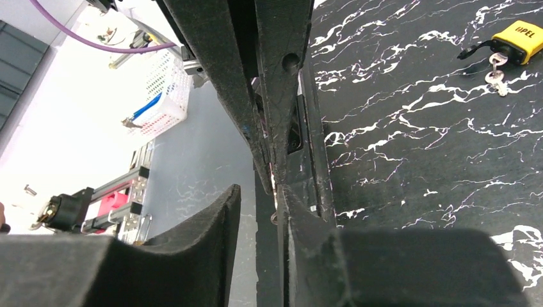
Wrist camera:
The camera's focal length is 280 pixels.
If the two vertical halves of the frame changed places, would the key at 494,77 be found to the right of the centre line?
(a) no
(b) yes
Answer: a
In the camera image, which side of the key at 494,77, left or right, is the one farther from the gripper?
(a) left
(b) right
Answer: b
